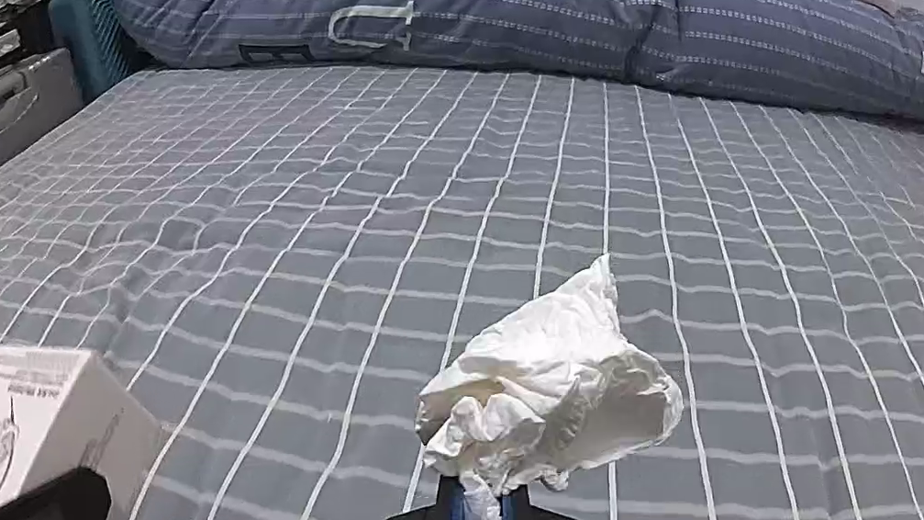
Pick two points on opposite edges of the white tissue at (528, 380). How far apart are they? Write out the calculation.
Physical size ≈ 3.4 cm
Edges: (495, 323), (580, 467)
Apparent size = √((580 - 495)² + (467 - 323)²) = 167 px
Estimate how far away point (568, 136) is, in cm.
62.4
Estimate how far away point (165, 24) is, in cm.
84.9
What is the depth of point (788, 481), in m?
0.265
